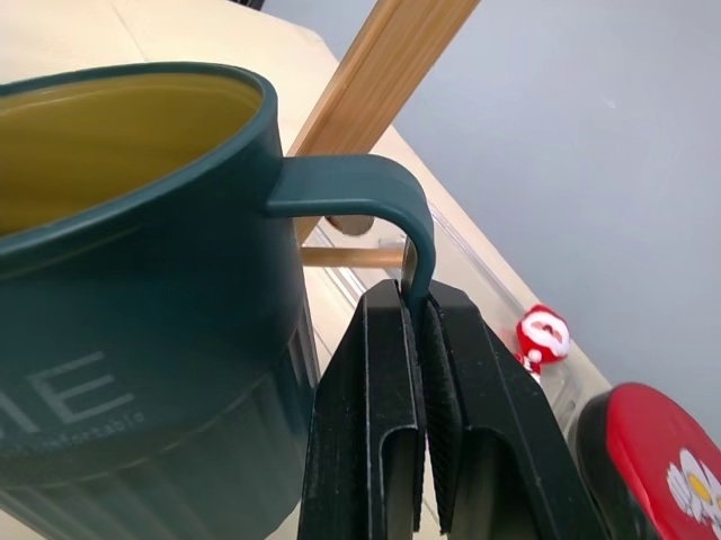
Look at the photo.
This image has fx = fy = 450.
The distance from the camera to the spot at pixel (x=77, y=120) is 9.8 centimetres.
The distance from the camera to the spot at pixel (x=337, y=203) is 7.1 centimetres.
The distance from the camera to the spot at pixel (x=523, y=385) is 6.4 centimetres.
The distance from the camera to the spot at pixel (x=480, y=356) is 6.7 centimetres.
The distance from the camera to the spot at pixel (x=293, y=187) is 7.4 centimetres.
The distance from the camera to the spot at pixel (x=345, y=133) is 15.0 centimetres.
